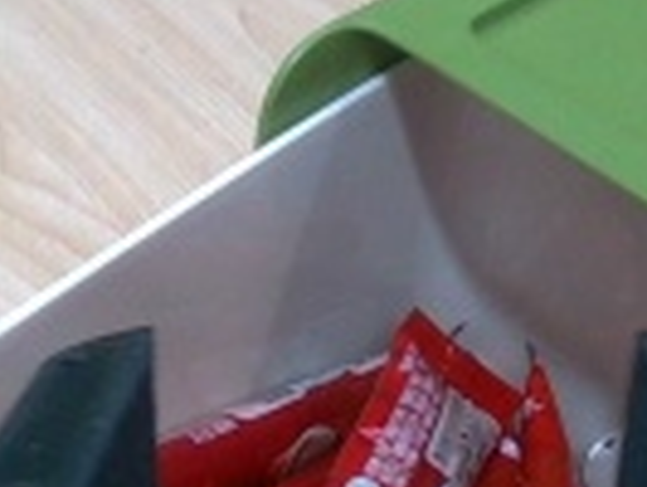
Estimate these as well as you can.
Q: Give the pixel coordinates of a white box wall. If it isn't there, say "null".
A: (182,309)
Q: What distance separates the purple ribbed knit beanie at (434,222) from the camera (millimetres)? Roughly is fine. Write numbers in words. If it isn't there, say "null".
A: null
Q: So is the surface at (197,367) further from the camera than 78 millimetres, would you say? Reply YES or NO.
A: YES
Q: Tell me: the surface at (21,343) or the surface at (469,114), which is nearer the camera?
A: The surface at (21,343)
